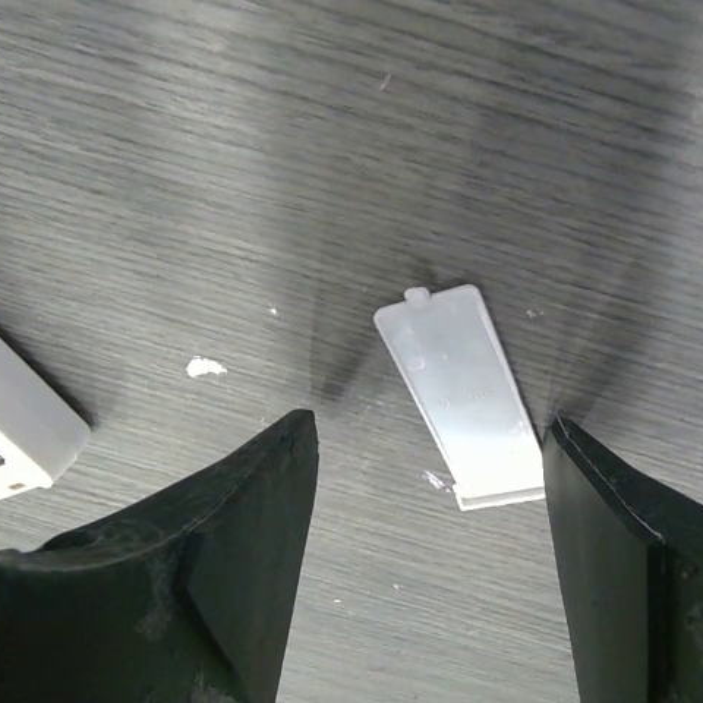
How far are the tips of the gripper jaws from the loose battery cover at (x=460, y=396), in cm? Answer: 1.0 cm
